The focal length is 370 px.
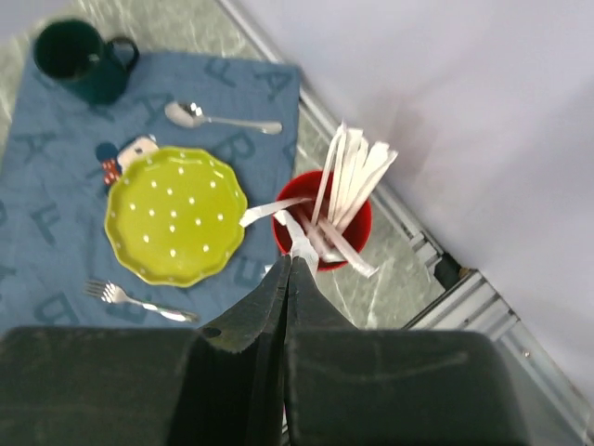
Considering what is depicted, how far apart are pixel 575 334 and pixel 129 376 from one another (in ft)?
1.684

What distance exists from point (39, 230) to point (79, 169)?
0.102m

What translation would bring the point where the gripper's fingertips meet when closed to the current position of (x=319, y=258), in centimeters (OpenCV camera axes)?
(2.2, 2.1, 23.1)

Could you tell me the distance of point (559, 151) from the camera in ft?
0.852

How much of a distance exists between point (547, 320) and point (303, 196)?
34.0cm

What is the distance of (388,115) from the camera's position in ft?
1.434

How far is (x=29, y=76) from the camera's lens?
0.547 metres

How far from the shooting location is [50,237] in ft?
1.677

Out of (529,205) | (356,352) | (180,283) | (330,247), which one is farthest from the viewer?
(180,283)

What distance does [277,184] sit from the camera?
53.4 centimetres

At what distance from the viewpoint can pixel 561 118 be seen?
240 millimetres

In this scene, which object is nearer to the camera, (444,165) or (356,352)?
(356,352)

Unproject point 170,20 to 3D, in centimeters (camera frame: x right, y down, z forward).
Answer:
(-21.1, -31.6, 57.1)

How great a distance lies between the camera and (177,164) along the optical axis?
1.732 ft

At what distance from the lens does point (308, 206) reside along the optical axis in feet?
1.412

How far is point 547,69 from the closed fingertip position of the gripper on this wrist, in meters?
0.207

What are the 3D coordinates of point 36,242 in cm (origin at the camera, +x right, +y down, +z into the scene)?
(-37.8, 3.1, 51.0)

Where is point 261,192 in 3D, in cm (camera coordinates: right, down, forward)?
(-6.2, -4.1, 53.2)

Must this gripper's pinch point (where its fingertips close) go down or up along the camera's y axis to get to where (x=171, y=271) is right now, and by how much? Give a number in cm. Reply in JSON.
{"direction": "down", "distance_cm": 5.2}

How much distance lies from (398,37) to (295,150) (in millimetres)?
249

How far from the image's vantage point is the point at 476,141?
33.1 cm

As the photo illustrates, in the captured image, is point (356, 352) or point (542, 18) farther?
point (542, 18)

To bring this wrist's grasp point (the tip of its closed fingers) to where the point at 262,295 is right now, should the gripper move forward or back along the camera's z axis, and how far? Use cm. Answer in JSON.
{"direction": "back", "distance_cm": 4.7}

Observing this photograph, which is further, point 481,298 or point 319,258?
point 481,298

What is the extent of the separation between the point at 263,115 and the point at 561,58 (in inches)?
15.94

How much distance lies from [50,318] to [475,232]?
57.8 centimetres

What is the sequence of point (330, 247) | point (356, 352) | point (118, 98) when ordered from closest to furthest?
1. point (356, 352)
2. point (330, 247)
3. point (118, 98)
